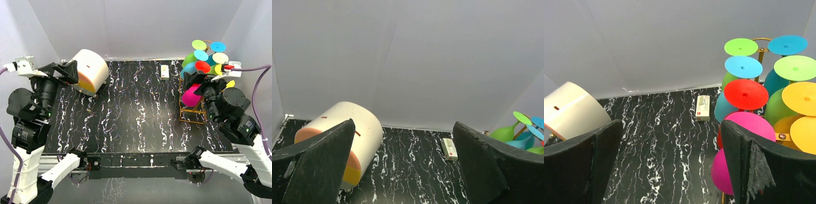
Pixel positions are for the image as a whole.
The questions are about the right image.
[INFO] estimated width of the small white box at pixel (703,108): 6 centimeters
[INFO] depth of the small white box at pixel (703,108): 69 centimeters
